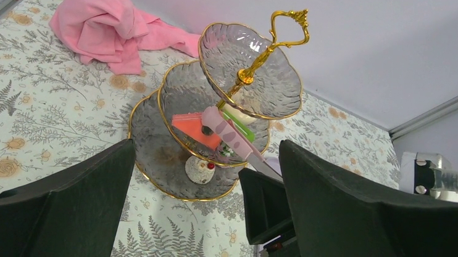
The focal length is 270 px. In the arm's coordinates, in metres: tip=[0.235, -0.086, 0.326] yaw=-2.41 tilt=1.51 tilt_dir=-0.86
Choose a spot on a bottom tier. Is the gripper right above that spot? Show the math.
Bottom tier: pixel (162, 156)
Spot straight below the gripper: (120, 243)
Offset right in the image ≈ 0.045 m
Offset up in the image ≈ 0.150 m
Image right, in the arm's axes = (cos(yaw), sin(yaw)) = (cos(-2.41), sin(-2.41)) = (-0.744, -0.668)
Image up, in the arm's axes = (-sin(yaw), cos(yaw)) = (0.668, -0.744)
Move = offset right × image right + offset up × image up = 0.045 × (-0.744, -0.668) + 0.150 × (0.668, -0.744) = (0.067, -0.142) m
New position = tip + move = (0.235, -0.086) + (0.067, -0.142) = (0.302, -0.228) m
Distance to move = √(0.067² + (-0.142)²) = 0.157 m
Lined up (within 0.02 m)? 0.157 ≥ 0.02, so no
